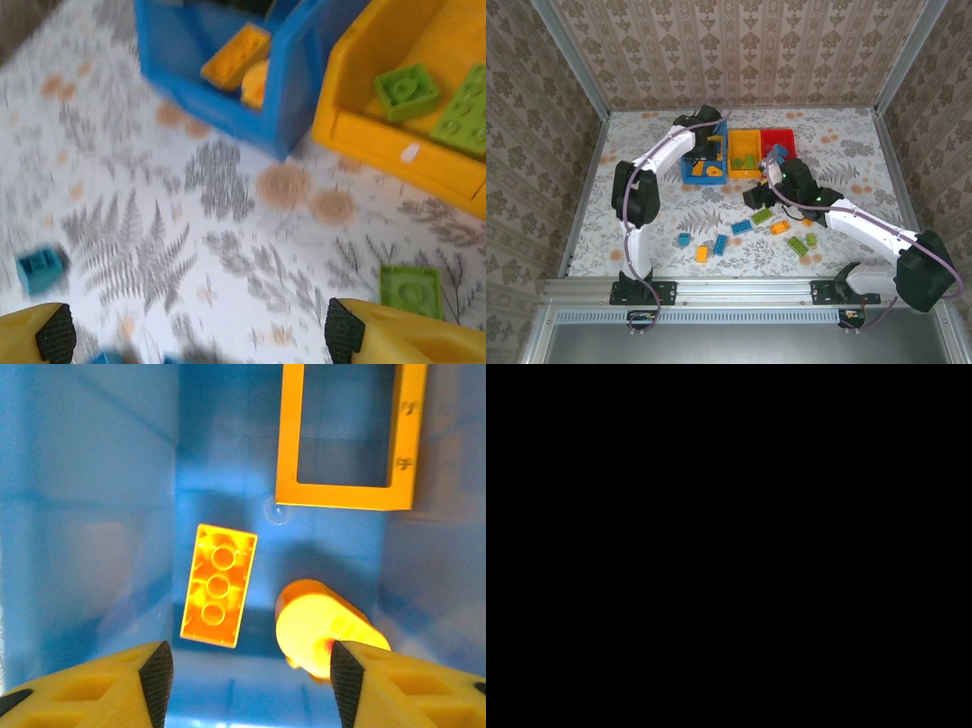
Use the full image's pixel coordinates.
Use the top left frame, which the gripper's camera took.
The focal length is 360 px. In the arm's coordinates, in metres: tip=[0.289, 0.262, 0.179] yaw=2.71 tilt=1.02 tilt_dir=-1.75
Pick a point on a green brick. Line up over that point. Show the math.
Green brick: at (410, 289)
Where the gripper would land: (298, 359)
Error right in the image ≈ 0.073 m
Error up in the image ≈ 0.033 m
Image right, in the arm's axes = (cos(yaw), sin(yaw)) = (cos(2.71), sin(2.71)) = (-0.908, 0.418)
Image up, in the arm's axes = (-sin(yaw), cos(yaw)) = (-0.418, -0.908)
Move = error right × image right + error up × image up = 0.073 × (-0.908, 0.418) + 0.033 × (-0.418, -0.908) = (-0.080, 0.001) m
Target = tip + move = (0.289, 0.262) + (-0.080, 0.001) = (0.209, 0.263) m
Distance to move = √((-0.080)² + 0.001²) = 0.080 m
Lined up before moving (within 0.02 m)? 0.080 ≥ 0.02, so no
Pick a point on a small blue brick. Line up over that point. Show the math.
Small blue brick: at (38, 269)
Where the gripper would land: (298, 359)
Error right in the image ≈ -0.218 m
Error up in the image ≈ 0.081 m
Image right, in the arm's axes = (cos(yaw), sin(yaw)) = (cos(2.71), sin(2.71)) = (-0.908, 0.418)
Image up, in the arm's axes = (-sin(yaw), cos(yaw)) = (-0.418, -0.908)
Move = error right × image right + error up × image up = -0.218 × (-0.908, 0.418) + 0.081 × (-0.418, -0.908) = (0.164, -0.165) m
Target = tip + move = (0.289, 0.262) + (0.164, -0.165) = (0.453, 0.097) m
Distance to move = √(0.164² + (-0.165)²) = 0.233 m
Lined up before moving (within 0.02 m)? 0.233 ≥ 0.02, so no
